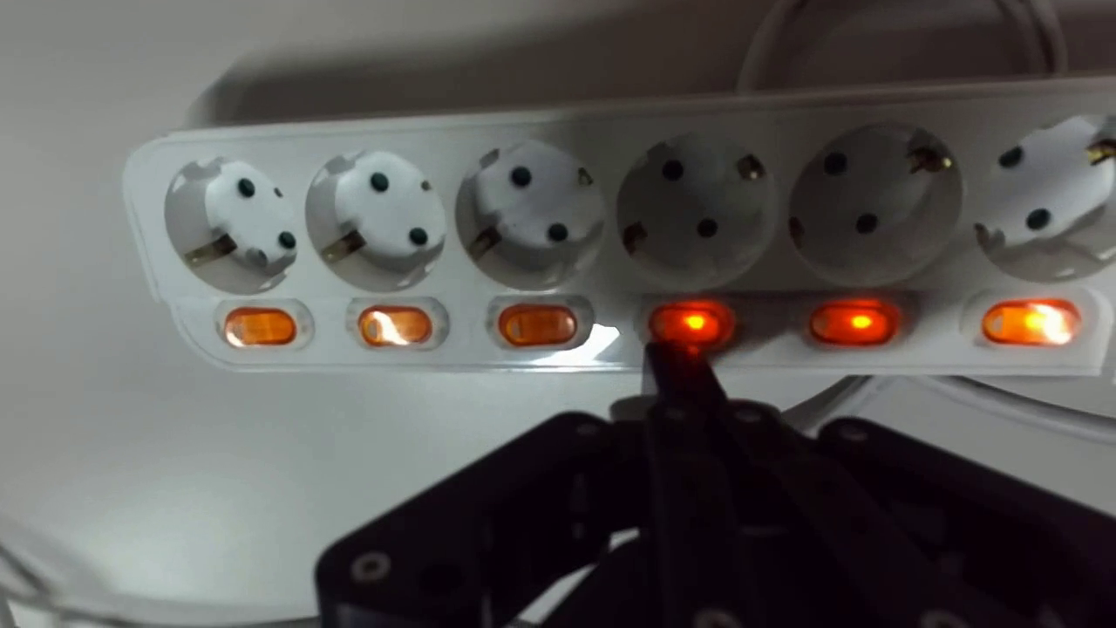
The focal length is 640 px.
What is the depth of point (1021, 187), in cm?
16.3
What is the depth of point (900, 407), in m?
0.221
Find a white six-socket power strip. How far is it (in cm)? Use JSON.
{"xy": [912, 197], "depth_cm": 16.7}
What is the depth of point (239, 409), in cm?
24.7
